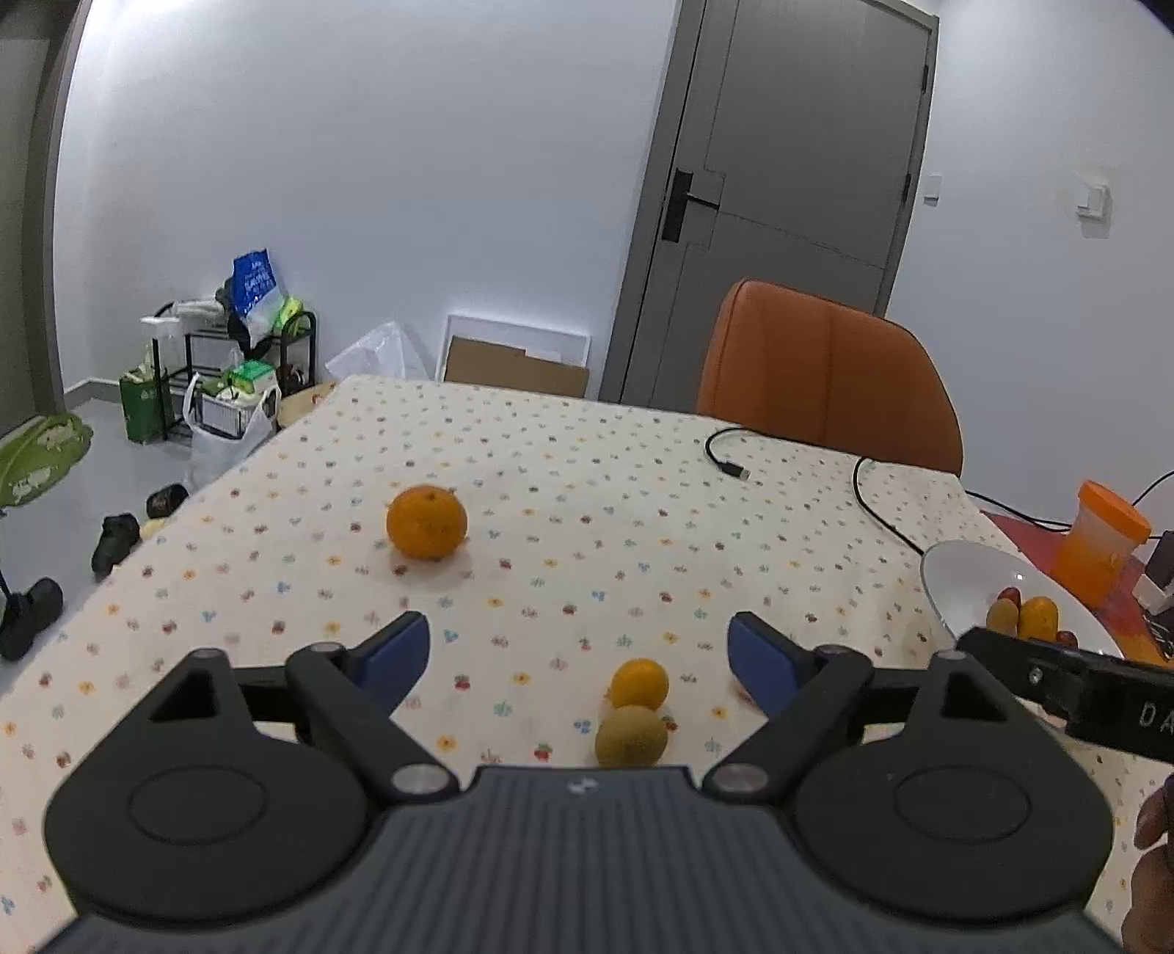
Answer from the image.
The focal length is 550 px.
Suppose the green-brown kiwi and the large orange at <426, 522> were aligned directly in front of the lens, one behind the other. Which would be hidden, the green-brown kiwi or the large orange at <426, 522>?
the large orange
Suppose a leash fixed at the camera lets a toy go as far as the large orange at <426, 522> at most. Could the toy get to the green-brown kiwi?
yes
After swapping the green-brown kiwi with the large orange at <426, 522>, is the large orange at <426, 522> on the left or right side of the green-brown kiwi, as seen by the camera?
right
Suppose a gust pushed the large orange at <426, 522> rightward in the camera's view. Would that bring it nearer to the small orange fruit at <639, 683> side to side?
yes
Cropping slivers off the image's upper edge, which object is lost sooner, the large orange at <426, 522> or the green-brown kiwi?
the large orange
